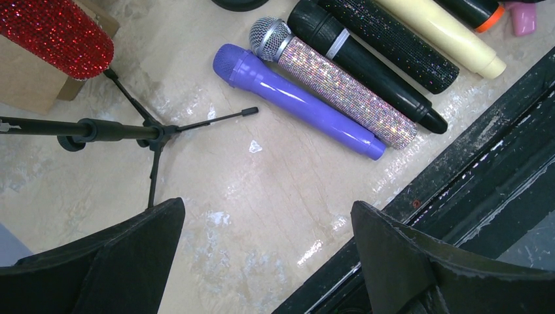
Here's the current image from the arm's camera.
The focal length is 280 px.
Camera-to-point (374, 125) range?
Around 0.337 meters.
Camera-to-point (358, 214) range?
Around 0.134 meters.
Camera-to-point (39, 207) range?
Around 0.397 meters.
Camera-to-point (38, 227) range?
Around 0.399 meters.
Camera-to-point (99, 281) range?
Around 0.078 meters.
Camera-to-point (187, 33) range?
Around 0.369 meters.
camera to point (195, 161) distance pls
Around 0.383 meters.
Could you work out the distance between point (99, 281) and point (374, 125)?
Around 0.314 meters.
